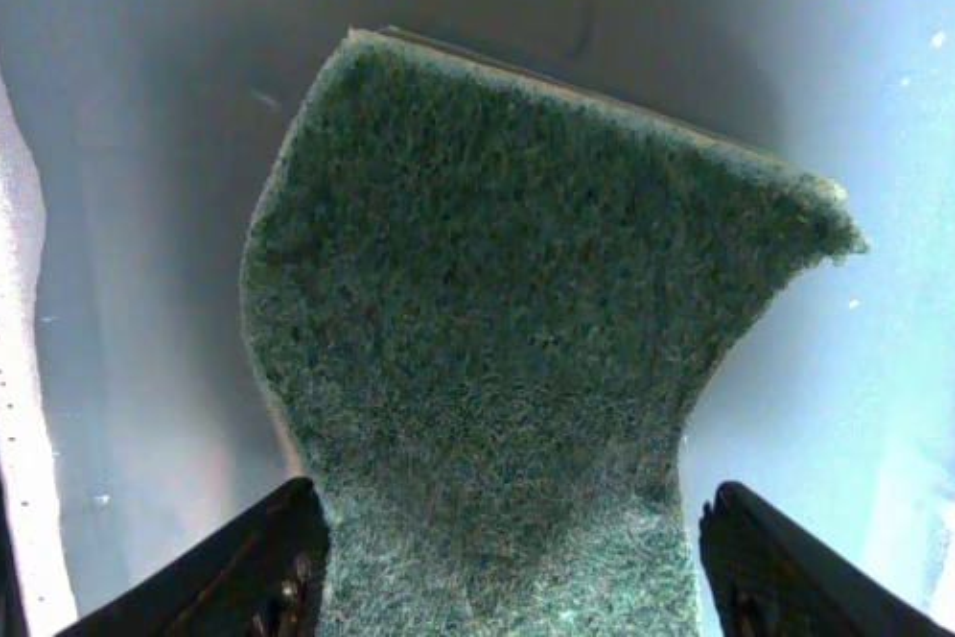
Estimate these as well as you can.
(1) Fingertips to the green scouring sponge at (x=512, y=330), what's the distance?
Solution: 32 millimetres.
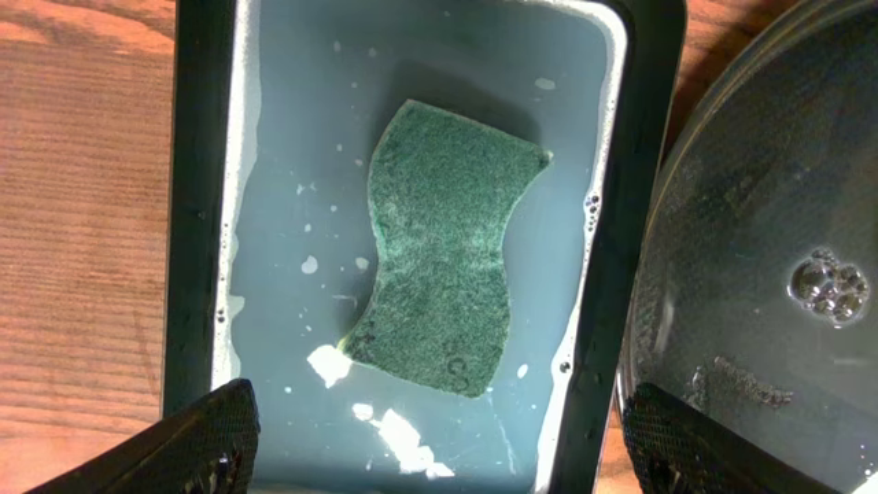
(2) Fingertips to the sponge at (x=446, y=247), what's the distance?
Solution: 102 millimetres.
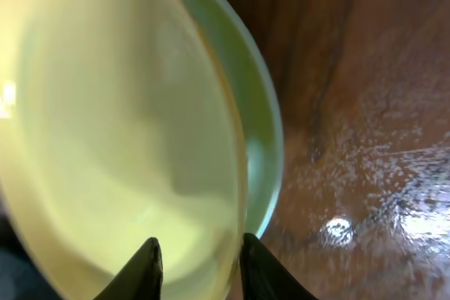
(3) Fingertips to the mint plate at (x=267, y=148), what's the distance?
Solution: 62 millimetres.
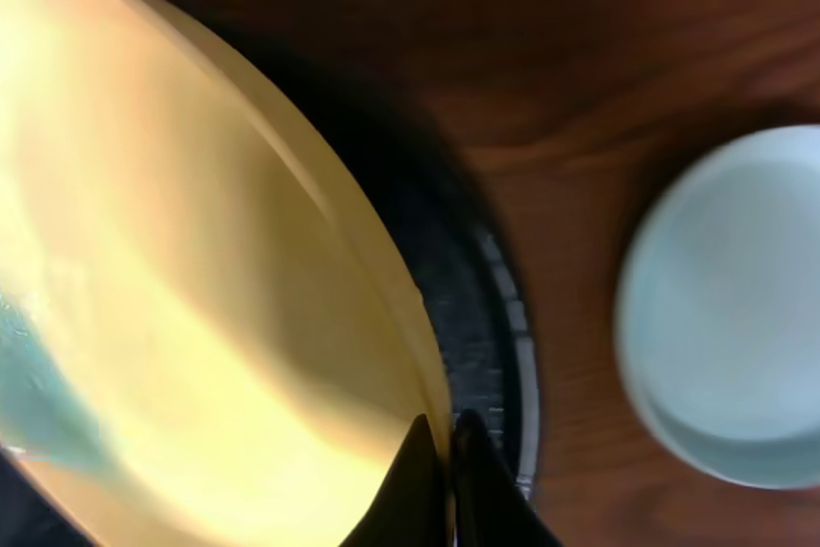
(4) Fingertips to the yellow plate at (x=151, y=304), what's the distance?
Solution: 90 millimetres.
